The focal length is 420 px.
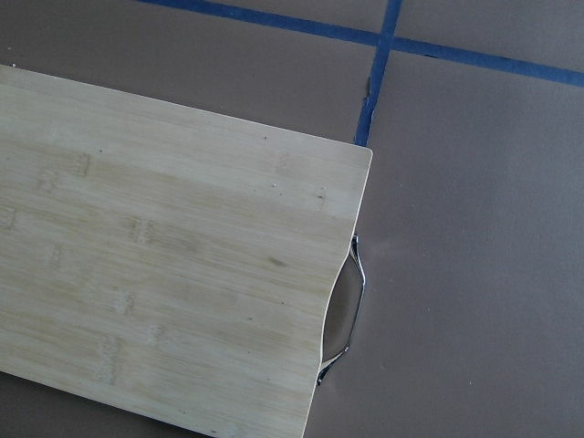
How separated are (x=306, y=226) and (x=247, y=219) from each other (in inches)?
1.80

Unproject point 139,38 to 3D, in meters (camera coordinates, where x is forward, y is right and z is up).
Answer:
(0.349, -0.127, 0.148)

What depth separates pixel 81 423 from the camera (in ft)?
1.13

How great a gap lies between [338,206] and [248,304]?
0.10 meters

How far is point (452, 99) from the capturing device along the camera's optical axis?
1.069 feet

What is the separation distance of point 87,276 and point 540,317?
35.4 centimetres

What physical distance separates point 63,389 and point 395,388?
0.27m

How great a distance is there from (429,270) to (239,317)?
15.1cm

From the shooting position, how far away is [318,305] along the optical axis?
0.32 meters

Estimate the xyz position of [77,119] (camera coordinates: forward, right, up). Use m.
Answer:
(0.343, -0.176, 0.080)

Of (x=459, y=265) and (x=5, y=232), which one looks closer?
(x=459, y=265)

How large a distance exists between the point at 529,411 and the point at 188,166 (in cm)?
32.2

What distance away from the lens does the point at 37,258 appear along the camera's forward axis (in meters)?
0.34

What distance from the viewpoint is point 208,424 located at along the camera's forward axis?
1.072 feet

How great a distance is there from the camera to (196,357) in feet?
1.08

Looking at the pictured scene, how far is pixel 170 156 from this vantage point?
0.34 meters

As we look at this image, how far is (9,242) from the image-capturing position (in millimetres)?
346

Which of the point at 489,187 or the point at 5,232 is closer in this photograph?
the point at 489,187

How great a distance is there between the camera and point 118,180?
337 millimetres

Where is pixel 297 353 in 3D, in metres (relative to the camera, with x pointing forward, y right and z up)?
(0.323, 0.003, -0.104)

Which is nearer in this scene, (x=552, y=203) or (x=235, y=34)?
(x=552, y=203)
